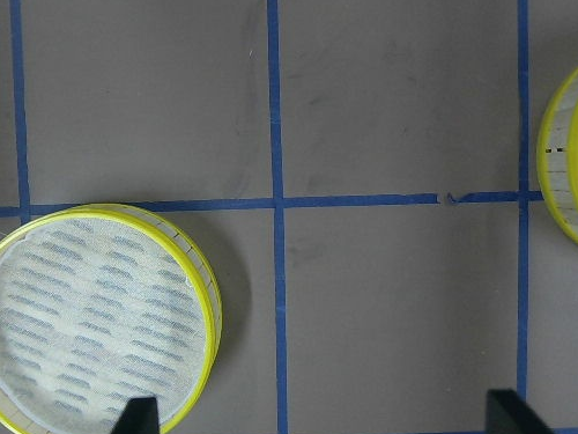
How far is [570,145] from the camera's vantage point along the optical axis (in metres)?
0.457

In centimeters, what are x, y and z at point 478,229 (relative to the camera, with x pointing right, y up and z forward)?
(18.3, -1.2, 52.1)

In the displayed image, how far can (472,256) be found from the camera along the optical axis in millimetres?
523

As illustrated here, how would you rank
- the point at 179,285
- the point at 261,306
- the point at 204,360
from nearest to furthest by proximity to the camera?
the point at 204,360, the point at 179,285, the point at 261,306

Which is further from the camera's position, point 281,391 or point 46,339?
point 281,391

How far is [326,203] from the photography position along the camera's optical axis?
20.27 inches

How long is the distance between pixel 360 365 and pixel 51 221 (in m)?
0.315

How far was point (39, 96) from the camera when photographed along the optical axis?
0.501 metres

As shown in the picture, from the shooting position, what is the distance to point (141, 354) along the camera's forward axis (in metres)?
0.498

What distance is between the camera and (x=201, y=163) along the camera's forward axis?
1.670 feet

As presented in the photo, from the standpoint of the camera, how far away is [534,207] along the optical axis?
0.521 meters

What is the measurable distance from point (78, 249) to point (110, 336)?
0.281 feet

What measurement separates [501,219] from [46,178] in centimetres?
43.9

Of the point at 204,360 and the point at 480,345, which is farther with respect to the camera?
the point at 480,345

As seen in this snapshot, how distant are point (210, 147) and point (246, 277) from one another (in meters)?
0.130

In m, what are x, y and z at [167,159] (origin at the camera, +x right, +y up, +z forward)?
(-0.117, 0.055, 0.508)

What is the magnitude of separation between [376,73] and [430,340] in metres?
0.265

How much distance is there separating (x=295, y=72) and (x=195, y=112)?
102 mm

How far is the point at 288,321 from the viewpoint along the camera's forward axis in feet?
1.722

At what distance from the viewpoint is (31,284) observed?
19.21 inches

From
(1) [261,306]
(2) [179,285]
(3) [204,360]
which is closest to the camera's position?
(3) [204,360]

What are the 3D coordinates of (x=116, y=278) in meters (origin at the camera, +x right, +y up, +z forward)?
(-0.159, -0.056, 0.491)
